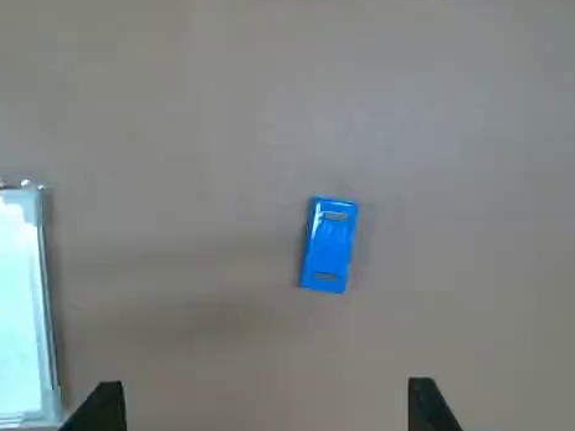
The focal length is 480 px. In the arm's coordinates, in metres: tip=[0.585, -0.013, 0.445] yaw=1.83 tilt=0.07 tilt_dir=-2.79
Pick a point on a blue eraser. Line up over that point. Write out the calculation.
Blue eraser: at (333, 217)
Spot straight below the gripper: (294, 240)
Gap right in the image ≈ 0.046 m
Gap up in the image ≈ 0.028 m
Image right, in the arm's axes = (cos(yaw), sin(yaw)) = (cos(1.83), sin(1.83)) = (-0.256, 0.967)
Image up, in the arm's axes = (-sin(yaw), cos(yaw)) = (-0.967, -0.256)
Move = gap right × image right + gap up × image up = 0.046 × (-0.256, 0.967) + 0.028 × (-0.967, -0.256) = (-0.039, 0.037) m
Goal = tip + move = (0.585, -0.013) + (-0.039, 0.037) = (0.546, 0.024) m
Distance to move = √((-0.039)² + 0.037²) = 0.054 m
Already lined up (within 0.02 m)? 0.054 ≥ 0.02, so no
